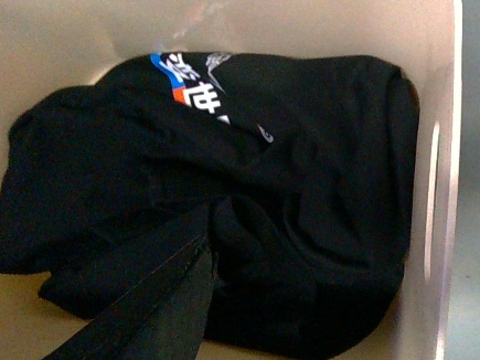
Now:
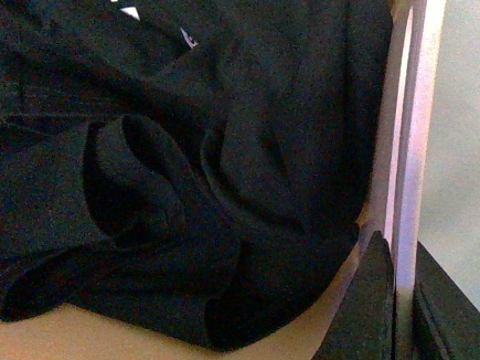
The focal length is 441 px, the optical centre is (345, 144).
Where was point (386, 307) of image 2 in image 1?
on the gripper
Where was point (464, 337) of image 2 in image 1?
on the gripper
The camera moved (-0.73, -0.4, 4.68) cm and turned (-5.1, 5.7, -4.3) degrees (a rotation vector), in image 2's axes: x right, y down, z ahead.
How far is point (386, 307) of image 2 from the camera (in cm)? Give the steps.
Same point in image 1: it moves with the camera, so can't triangulate
Depth by eye: about 7.5 cm
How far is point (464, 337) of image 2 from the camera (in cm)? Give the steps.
Same point in image 1: it moves with the camera, so can't triangulate
Depth by eye: about 6.8 cm
